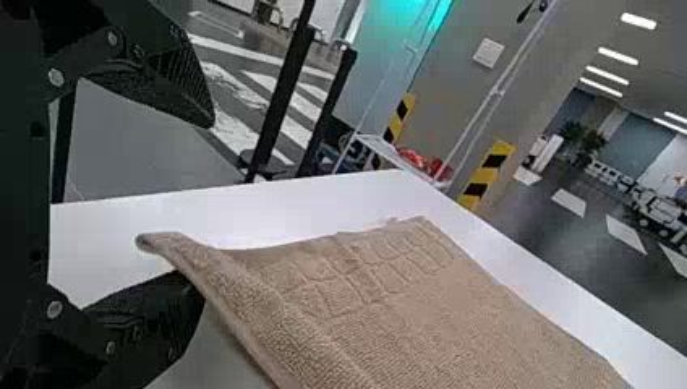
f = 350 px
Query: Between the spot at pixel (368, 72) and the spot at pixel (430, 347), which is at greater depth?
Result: The spot at pixel (368, 72).
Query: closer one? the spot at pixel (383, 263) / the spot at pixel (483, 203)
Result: I'd say the spot at pixel (383, 263).
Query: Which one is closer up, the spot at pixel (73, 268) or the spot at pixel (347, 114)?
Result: The closer one is the spot at pixel (73, 268).
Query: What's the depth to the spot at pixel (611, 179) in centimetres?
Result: The depth is 950 centimetres.
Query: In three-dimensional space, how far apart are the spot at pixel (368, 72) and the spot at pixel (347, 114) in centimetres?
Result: Roughly 32 centimetres.
